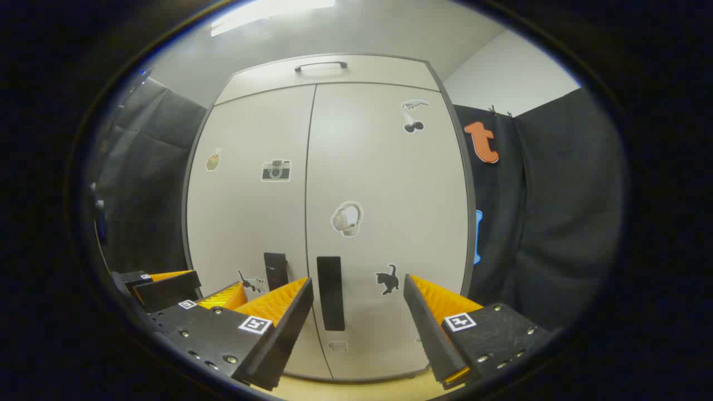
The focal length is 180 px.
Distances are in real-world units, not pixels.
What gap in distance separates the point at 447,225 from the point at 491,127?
1.742 ft

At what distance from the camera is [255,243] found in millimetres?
201

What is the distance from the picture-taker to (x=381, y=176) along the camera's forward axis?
211 millimetres

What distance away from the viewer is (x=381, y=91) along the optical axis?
232 mm

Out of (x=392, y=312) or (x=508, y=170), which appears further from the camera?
(x=508, y=170)

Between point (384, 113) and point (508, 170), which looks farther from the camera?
point (508, 170)

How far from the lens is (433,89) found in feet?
0.764

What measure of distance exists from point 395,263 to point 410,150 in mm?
163

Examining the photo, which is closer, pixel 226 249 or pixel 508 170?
pixel 226 249

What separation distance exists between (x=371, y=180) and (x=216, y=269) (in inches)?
11.06

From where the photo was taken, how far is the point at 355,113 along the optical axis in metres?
0.224

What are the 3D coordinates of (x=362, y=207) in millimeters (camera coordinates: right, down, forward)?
(6, 3, 207)

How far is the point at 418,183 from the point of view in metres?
0.210

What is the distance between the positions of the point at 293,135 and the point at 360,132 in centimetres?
9.3

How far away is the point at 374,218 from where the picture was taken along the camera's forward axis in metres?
0.205

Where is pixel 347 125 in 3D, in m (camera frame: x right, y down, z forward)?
(-0.014, -0.123, 0.221)

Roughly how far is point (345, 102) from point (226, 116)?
236 millimetres

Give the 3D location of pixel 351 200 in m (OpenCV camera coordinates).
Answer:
(-0.007, -0.006, 0.207)

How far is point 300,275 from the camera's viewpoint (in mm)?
195

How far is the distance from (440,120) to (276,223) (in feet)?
0.936

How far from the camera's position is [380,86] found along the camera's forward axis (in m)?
0.234
